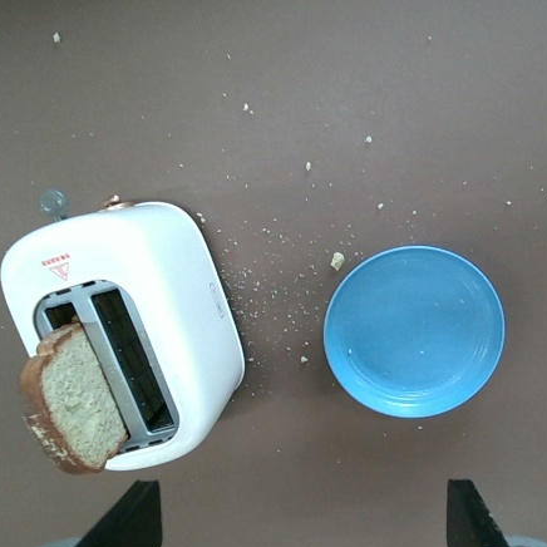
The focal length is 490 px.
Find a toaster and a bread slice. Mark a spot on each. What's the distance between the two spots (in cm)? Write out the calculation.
Toaster: pixel (127, 269), depth ≈ 38.0 cm
Bread slice: pixel (74, 419), depth ≈ 36.0 cm
Gap in the image plane ≈ 11.8 cm
Depth gap = 38.0 − 36.0 = 2.0 cm
Distance = √(gap in the image plane² + depth gap²) = √(11.8² + 2.0²) = 12.0 cm
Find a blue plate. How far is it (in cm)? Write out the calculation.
Pixel: (414, 325)
Edges: (324, 331), (503, 331)
Apparent span = 503 − 324 = 179 px
Physical span ≈ 19.6 cm
Distance = focal length × physical span ÷ apparent span = 490 × 19.6 ÷ 179 = 53.7 cm
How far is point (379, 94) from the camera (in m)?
0.49
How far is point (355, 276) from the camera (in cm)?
52.2
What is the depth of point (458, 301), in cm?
53.6
